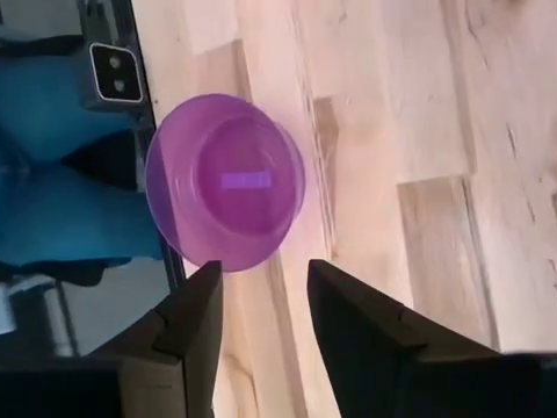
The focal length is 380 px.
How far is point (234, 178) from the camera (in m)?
0.295
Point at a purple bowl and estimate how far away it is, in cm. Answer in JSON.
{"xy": [226, 184], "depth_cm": 30.0}
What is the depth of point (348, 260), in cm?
26.3
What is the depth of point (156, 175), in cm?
28.5
